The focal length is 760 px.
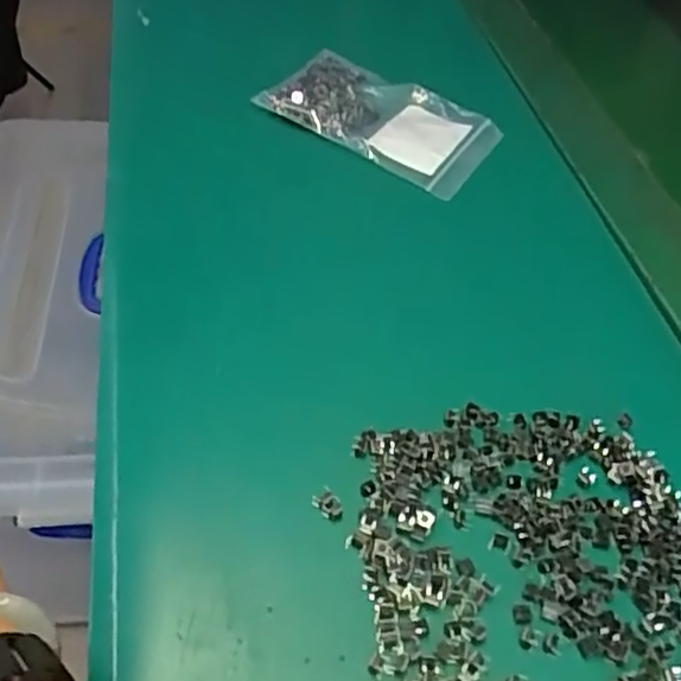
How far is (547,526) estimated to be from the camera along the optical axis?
320mm

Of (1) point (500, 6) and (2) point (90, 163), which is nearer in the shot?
(1) point (500, 6)

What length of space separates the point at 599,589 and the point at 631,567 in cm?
1.9

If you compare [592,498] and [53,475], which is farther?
[53,475]

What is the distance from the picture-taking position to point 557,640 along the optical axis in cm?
29.0

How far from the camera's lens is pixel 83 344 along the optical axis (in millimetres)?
847

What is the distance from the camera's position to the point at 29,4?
1.855 m

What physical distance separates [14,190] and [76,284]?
230mm

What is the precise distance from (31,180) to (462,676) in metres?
0.950

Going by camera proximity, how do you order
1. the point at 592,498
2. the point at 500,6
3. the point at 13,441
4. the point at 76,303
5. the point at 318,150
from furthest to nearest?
the point at 76,303
the point at 13,441
the point at 500,6
the point at 318,150
the point at 592,498

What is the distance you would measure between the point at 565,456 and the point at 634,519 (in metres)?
0.039

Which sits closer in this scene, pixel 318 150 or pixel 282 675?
pixel 282 675

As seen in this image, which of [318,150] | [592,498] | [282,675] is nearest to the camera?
[282,675]

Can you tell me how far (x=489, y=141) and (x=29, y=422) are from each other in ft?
1.745

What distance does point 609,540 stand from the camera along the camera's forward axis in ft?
1.060

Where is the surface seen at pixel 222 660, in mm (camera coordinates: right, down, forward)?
(-42, 115, 272)

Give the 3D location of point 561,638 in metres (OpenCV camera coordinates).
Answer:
(0.084, 0.114, 0.291)

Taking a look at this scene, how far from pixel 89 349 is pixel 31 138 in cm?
40.1

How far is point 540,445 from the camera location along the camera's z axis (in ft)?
1.139

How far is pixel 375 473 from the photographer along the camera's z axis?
0.329 metres

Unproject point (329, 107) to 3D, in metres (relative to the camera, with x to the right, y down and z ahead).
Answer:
(-0.008, -0.159, 0.515)

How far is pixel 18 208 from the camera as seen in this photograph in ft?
3.368

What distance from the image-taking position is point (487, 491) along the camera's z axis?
33.2 cm
